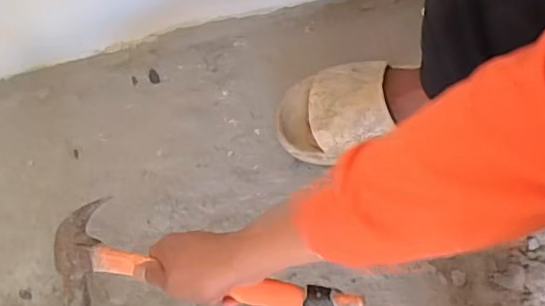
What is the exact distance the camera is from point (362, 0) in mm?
733

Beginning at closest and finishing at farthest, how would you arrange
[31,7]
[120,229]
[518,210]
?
[518,210], [31,7], [120,229]

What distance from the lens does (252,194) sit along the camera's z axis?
67.0 centimetres

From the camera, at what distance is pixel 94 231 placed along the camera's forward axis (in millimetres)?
661

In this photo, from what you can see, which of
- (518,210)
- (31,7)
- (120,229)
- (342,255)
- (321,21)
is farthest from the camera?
(321,21)

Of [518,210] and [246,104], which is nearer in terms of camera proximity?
[518,210]

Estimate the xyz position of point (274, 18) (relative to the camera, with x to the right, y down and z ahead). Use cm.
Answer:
(0.3, -17.6, 72.4)

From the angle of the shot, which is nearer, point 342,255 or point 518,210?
point 518,210

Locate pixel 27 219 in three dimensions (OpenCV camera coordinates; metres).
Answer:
(-0.299, 0.081, 0.677)

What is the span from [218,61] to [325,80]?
0.155 meters

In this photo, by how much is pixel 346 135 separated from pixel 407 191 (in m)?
0.284

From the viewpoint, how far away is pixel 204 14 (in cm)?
68.3

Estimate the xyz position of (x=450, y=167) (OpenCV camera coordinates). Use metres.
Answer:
(0.107, 0.008, 0.329)

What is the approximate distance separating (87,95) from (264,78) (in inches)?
9.09

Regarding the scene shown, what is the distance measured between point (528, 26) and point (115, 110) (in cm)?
51.0

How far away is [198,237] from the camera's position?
0.493m

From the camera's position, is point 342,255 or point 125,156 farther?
point 125,156

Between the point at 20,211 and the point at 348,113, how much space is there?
1.366ft

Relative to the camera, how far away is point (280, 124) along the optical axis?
25.80 inches

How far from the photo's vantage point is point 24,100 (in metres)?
0.724

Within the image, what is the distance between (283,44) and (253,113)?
10.5 centimetres

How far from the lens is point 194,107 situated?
0.711 metres

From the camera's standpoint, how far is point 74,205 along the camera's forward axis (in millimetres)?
672
